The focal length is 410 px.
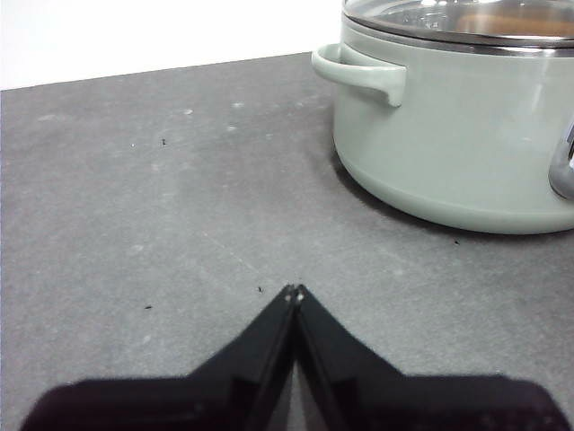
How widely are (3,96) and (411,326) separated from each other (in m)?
0.68

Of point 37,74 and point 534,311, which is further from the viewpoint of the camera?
point 37,74

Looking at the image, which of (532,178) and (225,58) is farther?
(225,58)

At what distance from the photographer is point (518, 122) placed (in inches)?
8.91

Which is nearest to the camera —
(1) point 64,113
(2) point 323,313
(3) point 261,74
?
(2) point 323,313

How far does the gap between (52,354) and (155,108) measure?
0.38 meters

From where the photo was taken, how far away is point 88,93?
60.5cm

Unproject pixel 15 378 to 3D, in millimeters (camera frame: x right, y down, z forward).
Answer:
(-152, 91, 230)

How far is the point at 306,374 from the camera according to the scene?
10.0 cm

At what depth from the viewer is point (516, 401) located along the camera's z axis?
5.2 cm

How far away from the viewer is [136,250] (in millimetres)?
312

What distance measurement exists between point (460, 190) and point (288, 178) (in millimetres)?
164

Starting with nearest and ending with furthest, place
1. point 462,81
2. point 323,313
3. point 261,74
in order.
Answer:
point 323,313, point 462,81, point 261,74

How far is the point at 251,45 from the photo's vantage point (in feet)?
2.30

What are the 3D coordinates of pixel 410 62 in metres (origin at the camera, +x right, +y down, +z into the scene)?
(0.072, -0.090, 0.238)

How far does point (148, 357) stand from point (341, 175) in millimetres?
227

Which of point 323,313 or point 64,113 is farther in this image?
point 64,113

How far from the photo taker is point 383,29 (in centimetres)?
24.9

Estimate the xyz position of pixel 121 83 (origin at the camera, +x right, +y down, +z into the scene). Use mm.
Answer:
(-252, -201, 631)

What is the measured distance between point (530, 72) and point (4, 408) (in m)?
0.33

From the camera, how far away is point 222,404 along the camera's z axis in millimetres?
53

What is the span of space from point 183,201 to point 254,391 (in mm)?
305

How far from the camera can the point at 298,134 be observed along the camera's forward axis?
0.45 meters
